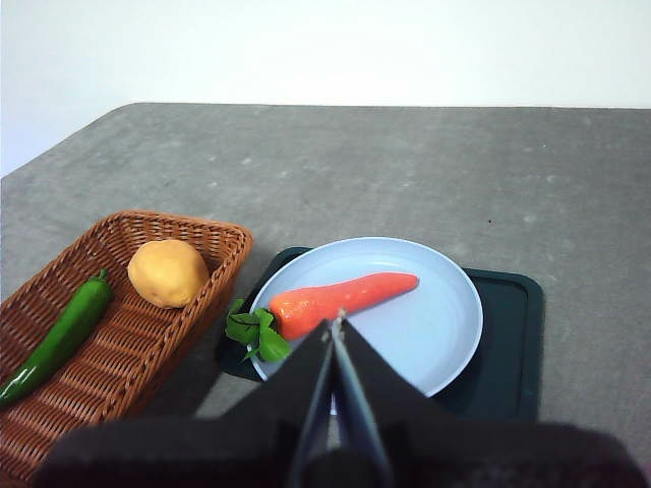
Input: how far past the light-blue plate located at (432, 337) is the wicker basket located at (123, 337), depth-wise
[inches]
Output: Roughly 2.3 inches.
Input: In this picture, how far from the camera is the black tray located at (509, 347) (inches)?
Output: Roughly 14.7 inches.
Input: Do you think the green pepper located at (56, 341) or pixel (636, 199) is closer to the camera?
Output: The green pepper located at (56, 341).
Input: Is distance camera to the grey desk located at (570, 183) smaller than 9 inches? Reply YES or NO.
Output: NO.
Input: Let me know the depth of the carrot located at (331, 301). [inches]
Output: Roughly 15.6 inches.
Input: Give me the range from the camera to the potato located at (168, 270). [inches]
Output: Roughly 16.6 inches.
Input: What's the depth of pixel (89, 307) in this frame (inches)?
Output: Roughly 17.1 inches.
